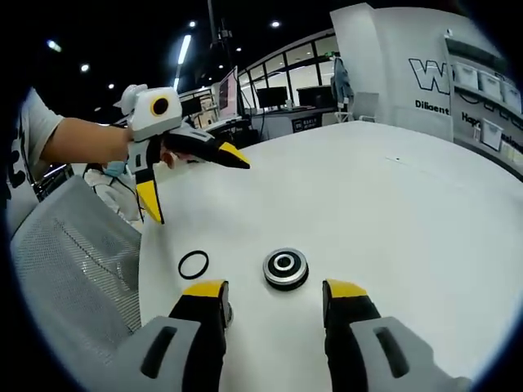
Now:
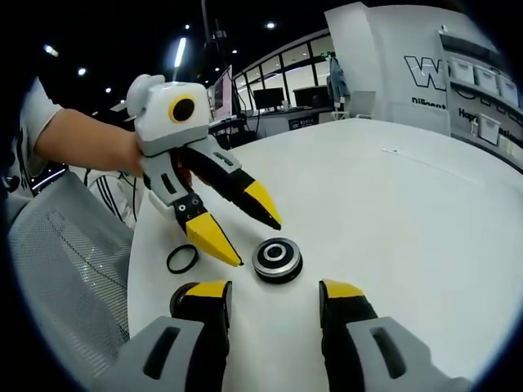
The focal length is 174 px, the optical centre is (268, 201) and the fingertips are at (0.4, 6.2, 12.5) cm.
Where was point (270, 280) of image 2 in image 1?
[279, 287]
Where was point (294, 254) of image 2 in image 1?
[301, 264]
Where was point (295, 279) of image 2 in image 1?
[302, 286]
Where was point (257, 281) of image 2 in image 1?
[267, 287]
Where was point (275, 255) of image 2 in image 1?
[285, 265]
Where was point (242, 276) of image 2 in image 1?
[252, 282]
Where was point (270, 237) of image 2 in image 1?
[278, 246]
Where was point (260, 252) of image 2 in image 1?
[270, 262]
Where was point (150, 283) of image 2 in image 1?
[162, 288]
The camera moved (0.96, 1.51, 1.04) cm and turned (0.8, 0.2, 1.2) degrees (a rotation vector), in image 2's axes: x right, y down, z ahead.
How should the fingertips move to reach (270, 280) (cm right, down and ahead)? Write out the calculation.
Match in image 1: (279, 287)
Lens distortion: too large to triangulate
Estimated depth ≈ 13.4 cm
Right of the camera ≈ 0.2 cm
Down from the camera ≈ 6.6 cm
From the fingertips = (right, down, depth) - fingertips = (0.2, 6.6, 13.4) - (0.4, 6.2, 12.5) = (-0.2, 0.4, 0.9) cm
Between the fingers? maybe
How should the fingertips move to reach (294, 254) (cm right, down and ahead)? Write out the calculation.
Match in image 1: (301, 264)
Lens distortion: too large to triangulate
Estimated depth ≈ 13.9 cm
Right of the camera ≈ 2.2 cm
Down from the camera ≈ 4.4 cm
From the fingertips = (right, down, depth) - fingertips = (2.2, 4.4, 13.9) - (0.4, 6.2, 12.5) = (1.8, -1.8, 1.4) cm
Between the fingers? maybe
